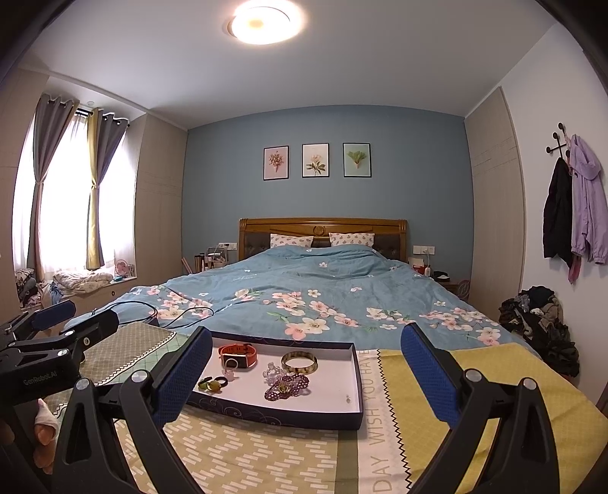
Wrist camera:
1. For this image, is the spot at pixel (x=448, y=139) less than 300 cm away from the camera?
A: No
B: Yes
B: Yes
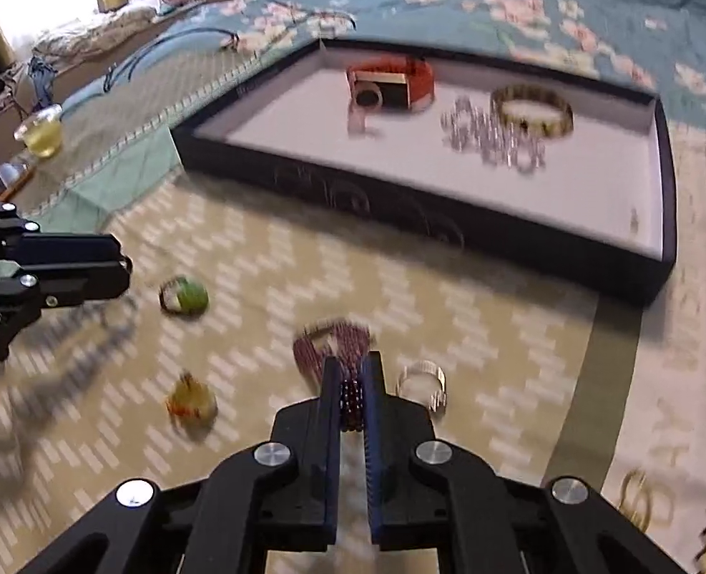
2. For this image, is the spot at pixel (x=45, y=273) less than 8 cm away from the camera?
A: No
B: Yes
A: No
